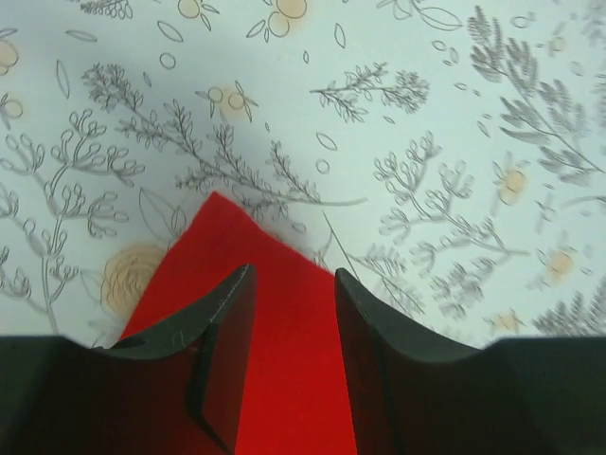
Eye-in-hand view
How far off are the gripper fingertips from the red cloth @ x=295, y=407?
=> approx 8.6 centimetres
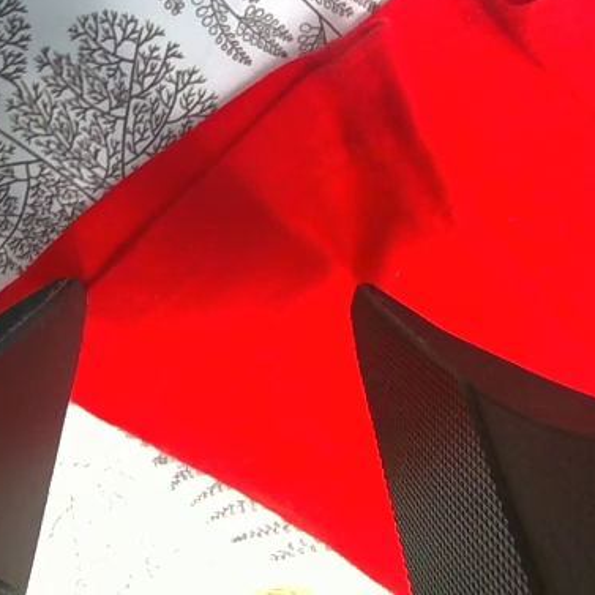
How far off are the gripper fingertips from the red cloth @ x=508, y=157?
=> approx 7.8 centimetres
